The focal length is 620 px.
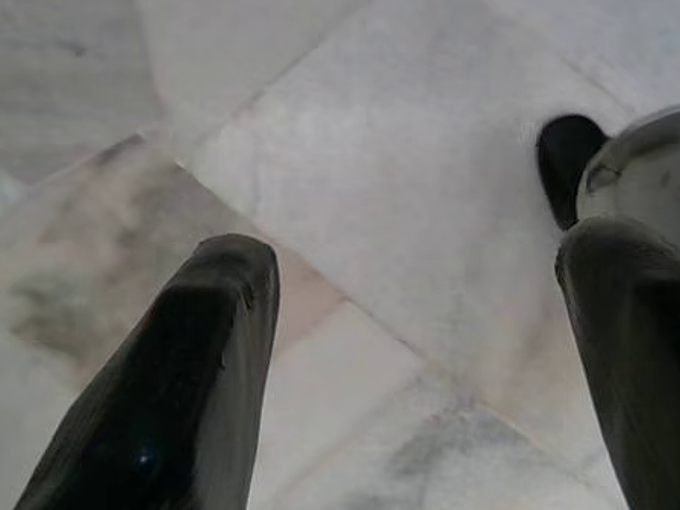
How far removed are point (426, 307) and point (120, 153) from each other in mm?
365

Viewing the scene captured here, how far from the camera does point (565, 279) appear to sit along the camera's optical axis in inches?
4.01

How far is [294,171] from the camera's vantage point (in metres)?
0.63

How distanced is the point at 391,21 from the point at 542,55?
149 millimetres

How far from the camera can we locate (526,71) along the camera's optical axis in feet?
1.87

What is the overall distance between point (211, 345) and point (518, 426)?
24.27 inches

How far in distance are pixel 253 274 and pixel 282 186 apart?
55.9 cm

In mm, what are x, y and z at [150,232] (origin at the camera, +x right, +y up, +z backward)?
(-203, 25, -681)

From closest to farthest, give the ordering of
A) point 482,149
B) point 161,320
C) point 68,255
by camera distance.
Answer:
1. point 161,320
2. point 482,149
3. point 68,255

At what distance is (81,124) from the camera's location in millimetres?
680

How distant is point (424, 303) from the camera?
62.5 cm

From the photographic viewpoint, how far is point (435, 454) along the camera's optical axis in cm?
65.6

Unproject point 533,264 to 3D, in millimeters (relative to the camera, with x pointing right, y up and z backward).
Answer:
(189, -9, -594)

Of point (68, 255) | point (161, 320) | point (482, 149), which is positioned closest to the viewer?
point (161, 320)

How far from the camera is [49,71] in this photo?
0.68 metres

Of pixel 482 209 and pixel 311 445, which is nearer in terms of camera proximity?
pixel 482 209

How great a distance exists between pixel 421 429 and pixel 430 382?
53mm

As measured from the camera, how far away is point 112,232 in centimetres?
69.3

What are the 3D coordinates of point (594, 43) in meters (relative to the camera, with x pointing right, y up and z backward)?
(0.239, 0.199, -0.556)

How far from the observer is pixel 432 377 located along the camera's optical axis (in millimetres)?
639

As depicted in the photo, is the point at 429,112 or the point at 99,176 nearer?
the point at 429,112

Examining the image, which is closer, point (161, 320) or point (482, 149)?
point (161, 320)

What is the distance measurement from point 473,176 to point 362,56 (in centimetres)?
16.0
